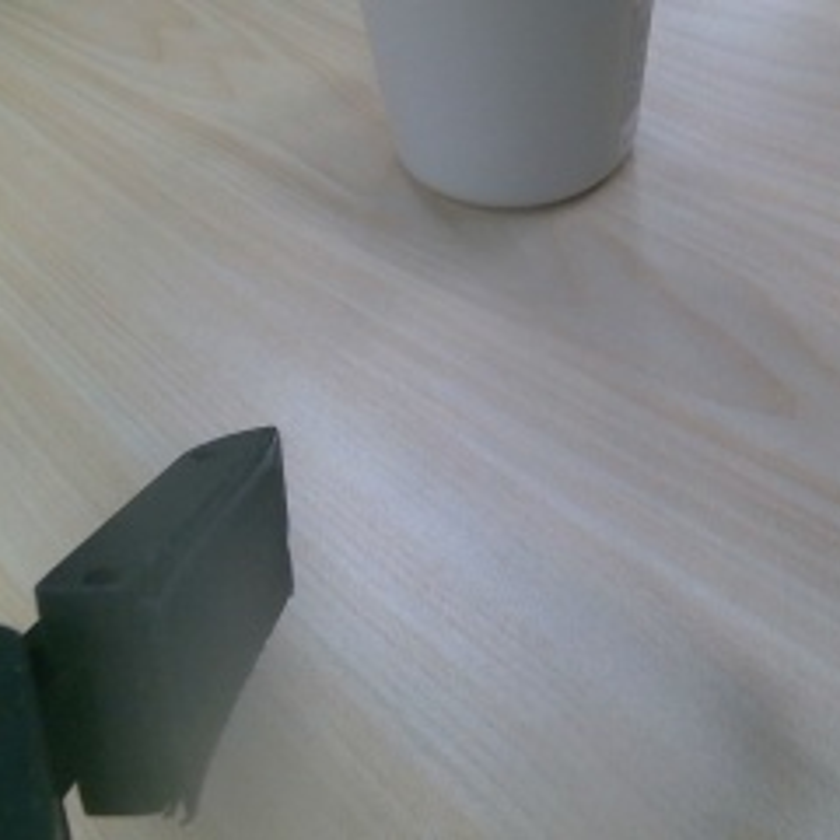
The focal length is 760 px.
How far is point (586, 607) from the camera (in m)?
0.14
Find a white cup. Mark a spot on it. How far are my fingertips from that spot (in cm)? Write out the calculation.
Where the fingertips would meet: at (569, 463), depth ≈ 11.2 cm
White cup: at (509, 75), depth ≈ 17.0 cm
Forward = object depth - fingertip depth = 17.0 - 11.2 = 5.8 cm
Right of the fingertips ≈ -0.9 cm
Down from the fingertips ≈ -8.3 cm
Distance = sqrt(forward^2 + right^2 + down^2) = sqrt(5.8^2 + (-0.9)^2 + (-8.3)^2) = 10.2 cm
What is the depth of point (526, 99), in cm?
17.5
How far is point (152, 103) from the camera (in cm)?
24.8
